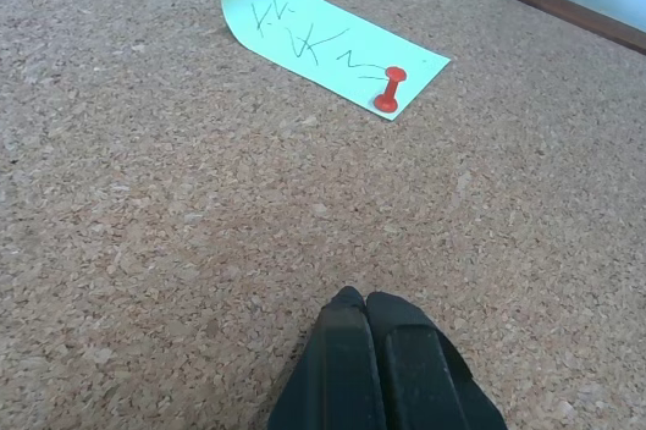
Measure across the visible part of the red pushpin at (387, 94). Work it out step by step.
Physical size ≈ 1.5 cm
Opposite edges: (383, 111), (396, 66)
Size in the image = √((396 − 383)² + (111 − 66)²) = 47 px
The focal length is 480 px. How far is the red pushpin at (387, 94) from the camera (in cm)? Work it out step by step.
Depth = focal length × physical size / size in the image = 480 × 1.5 / 47 = 15.3 cm
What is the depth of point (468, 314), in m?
0.113
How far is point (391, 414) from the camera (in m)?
0.064
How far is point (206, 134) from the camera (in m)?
0.134
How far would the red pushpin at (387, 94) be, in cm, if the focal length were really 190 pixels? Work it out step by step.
Depth = focal length × physical size / size in the image = 190 × 1.5 / 47 = 6.1 cm
